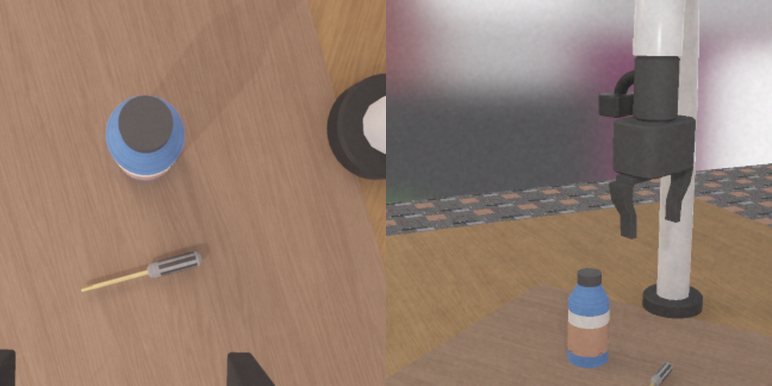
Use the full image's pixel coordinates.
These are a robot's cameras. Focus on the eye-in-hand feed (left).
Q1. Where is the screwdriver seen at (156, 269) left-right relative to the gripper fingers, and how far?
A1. 1.1 cm to the right, approximately.

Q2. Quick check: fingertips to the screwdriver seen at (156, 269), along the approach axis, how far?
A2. 18.3 cm ahead.

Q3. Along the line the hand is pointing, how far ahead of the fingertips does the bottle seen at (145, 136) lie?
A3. The bottle seen at (145, 136) is 8.2 cm ahead.

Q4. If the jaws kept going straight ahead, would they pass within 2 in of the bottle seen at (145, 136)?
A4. no

